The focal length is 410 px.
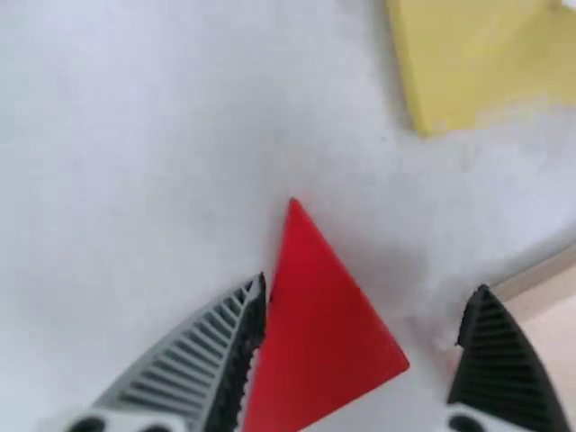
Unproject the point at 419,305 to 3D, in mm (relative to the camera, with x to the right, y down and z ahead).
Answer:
(44, 30, 134)

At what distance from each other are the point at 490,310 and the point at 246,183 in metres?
0.076

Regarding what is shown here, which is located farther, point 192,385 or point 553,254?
point 553,254

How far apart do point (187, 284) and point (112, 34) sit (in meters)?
0.077

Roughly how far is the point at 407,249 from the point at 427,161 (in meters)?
0.028

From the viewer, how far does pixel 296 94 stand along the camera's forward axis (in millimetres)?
119

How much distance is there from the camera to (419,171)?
0.408 ft

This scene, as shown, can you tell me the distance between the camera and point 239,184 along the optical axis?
0.407 ft

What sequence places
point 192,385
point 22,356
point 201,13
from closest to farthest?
point 192,385, point 201,13, point 22,356

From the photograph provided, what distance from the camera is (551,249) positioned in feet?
0.428

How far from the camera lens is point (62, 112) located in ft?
0.390

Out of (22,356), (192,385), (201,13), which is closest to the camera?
(192,385)

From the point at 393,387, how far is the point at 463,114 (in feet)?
0.306

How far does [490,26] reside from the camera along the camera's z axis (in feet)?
0.374

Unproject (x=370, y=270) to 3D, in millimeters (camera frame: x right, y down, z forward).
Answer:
(27, 18, 131)

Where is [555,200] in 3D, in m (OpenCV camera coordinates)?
(0.084, -0.005, 0.127)

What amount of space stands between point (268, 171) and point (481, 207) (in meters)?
0.067

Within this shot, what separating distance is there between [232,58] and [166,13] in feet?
0.071

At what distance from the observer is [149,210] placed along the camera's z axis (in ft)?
0.411

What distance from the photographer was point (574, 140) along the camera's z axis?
123 mm

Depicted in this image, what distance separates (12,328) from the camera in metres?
0.133

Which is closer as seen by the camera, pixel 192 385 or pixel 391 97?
pixel 192 385
